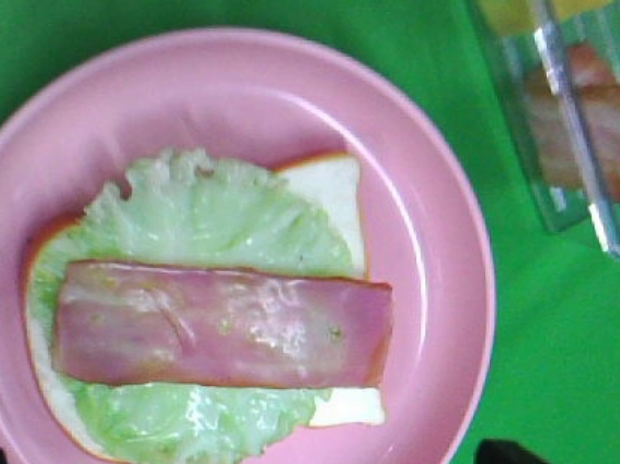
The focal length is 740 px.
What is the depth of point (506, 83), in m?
0.30
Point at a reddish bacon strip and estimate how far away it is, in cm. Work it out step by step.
Position in the image: (134, 324)
Endpoints: (56, 319), (388, 339)
Apparent span = sqrt((388 - 56)**2 + (339 - 319)**2) = 333 px
True span ~ 12.4 cm
Depth = focal length * true span / apparent span = 740 * 12.4 / 333 = 27.6 cm
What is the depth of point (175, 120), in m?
0.26
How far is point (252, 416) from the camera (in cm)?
28.0
